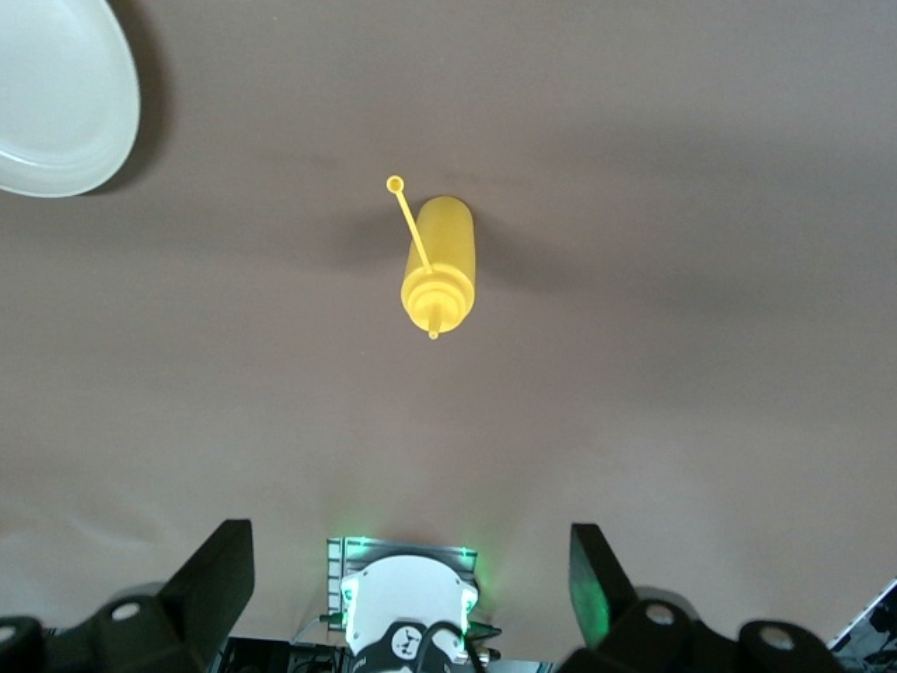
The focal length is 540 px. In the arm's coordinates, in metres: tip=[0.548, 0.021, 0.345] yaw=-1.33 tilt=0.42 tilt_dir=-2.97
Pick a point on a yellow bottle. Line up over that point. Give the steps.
Yellow bottle: pixel (440, 272)
Spot straight below the gripper: (440, 260)
Gap right in the image ≈ 0.000 m
Gap up in the image ≈ -0.004 m
Image right, in the arm's axes = (cos(yaw), sin(yaw)) = (cos(-1.33), sin(-1.33)) = (0.238, -0.971)
Image up, in the arm's axes = (-sin(yaw), cos(yaw)) = (0.971, 0.238)
Move = gap right * image right + gap up * image up = 0.000 * (0.238, -0.971) + (-0.004) * (0.971, 0.238) = (-0.004, -0.001) m
Target = tip + move = (0.548, 0.021) + (-0.004, -0.001) = (0.544, 0.020) m
Distance to move = sqrt((-0.004)^2 + (-0.001)^2) = 0.004 m
Lined up already (within 0.02 m)? 0.004 < 0.02, so yes
